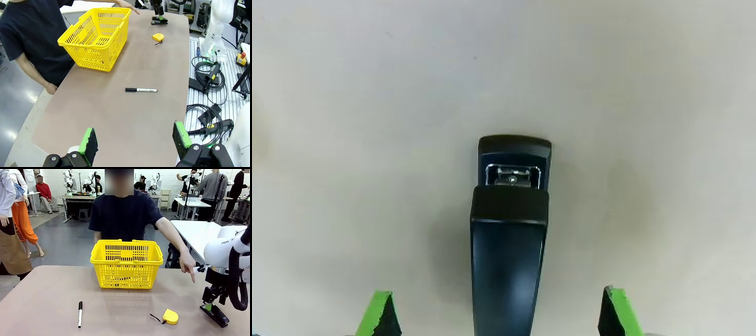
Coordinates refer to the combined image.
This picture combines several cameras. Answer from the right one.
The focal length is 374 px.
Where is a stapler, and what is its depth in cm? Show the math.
Pixel: (511, 251)
Opposite edges: (470, 244), (544, 250)
Size in the image = sqrt((544 - 470)**2 + (250 - 244)**2) = 74 px
Real size ~ 2.6 cm
Depth = focal length * real size / size in the image = 374 * 2.6 / 74 = 13.1 cm
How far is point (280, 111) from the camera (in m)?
0.173
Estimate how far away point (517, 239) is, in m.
0.128
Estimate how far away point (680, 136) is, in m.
0.160
